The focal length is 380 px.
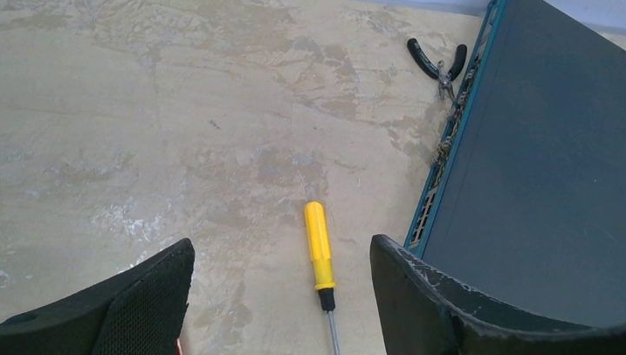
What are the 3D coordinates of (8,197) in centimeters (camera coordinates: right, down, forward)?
(-25.4, 1.6, 30.3)

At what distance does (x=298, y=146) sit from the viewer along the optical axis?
392mm

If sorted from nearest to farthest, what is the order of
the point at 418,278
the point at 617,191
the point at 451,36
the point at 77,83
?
the point at 418,278 → the point at 77,83 → the point at 617,191 → the point at 451,36

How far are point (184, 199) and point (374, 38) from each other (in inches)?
12.11

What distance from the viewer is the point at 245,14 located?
435mm

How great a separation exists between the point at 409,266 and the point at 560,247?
354mm

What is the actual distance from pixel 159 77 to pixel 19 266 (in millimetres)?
209

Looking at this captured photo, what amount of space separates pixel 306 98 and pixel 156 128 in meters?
0.16

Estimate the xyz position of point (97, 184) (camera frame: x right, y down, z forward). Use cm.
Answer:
(-19.1, 0.7, 32.6)

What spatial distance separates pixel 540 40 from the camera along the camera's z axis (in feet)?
1.61

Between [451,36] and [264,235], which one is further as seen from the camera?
[451,36]

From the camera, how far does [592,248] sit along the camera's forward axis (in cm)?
39.2

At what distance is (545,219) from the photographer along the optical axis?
0.39m

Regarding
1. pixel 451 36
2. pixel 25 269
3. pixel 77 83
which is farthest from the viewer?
pixel 451 36

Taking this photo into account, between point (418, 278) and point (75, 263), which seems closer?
point (418, 278)

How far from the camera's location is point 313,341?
0.33 metres

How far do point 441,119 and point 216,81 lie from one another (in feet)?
0.87

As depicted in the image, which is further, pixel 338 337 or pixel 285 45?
pixel 285 45

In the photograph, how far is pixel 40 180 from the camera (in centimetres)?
31.4

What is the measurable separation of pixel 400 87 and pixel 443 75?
0.208 feet

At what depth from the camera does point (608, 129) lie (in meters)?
0.47

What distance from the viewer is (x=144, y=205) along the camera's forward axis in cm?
33.0

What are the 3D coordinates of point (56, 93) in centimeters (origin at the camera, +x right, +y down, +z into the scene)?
(-24.2, -7.8, 34.4)
